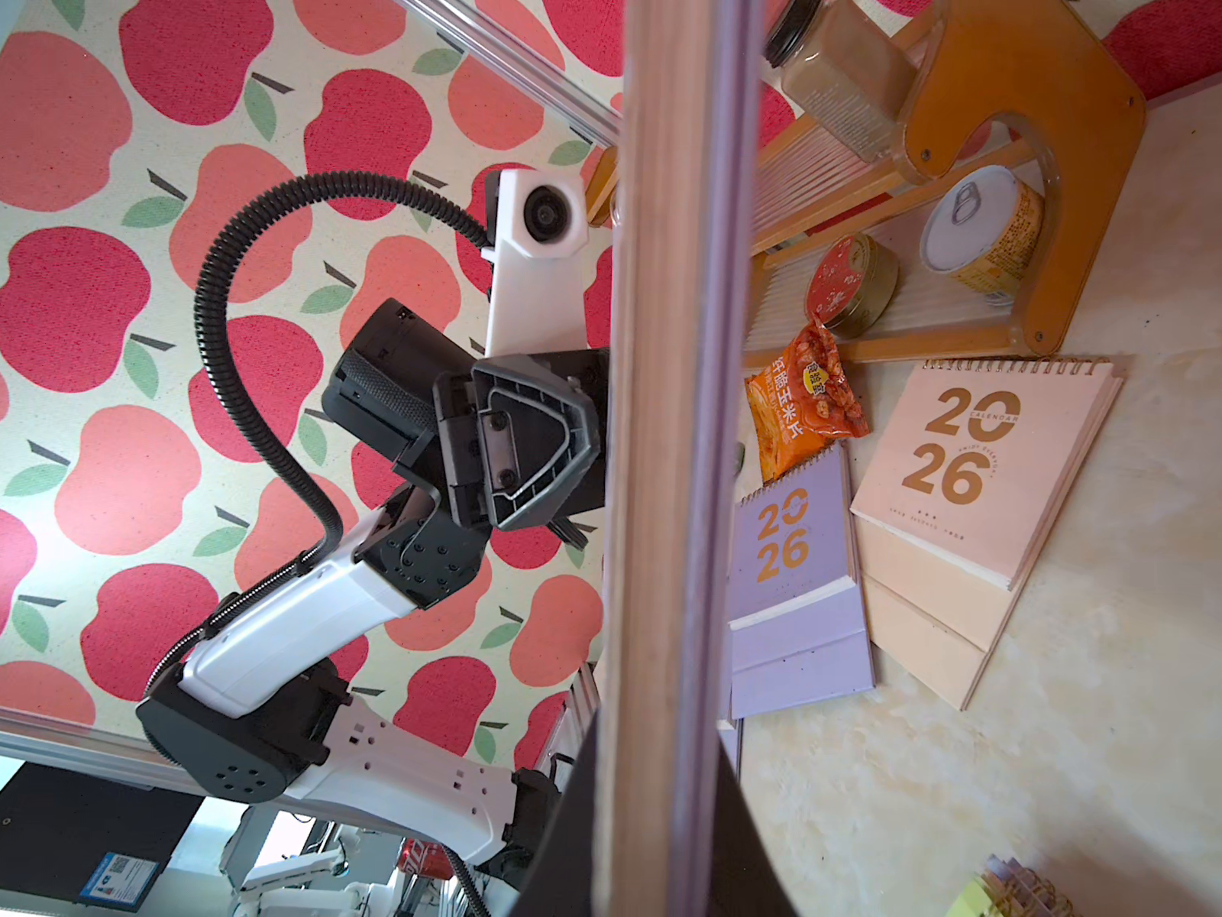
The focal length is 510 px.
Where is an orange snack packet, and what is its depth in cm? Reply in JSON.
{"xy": [801, 396], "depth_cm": 52.2}
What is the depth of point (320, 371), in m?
0.716
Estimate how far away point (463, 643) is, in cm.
82.9
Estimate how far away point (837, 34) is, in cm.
30.6
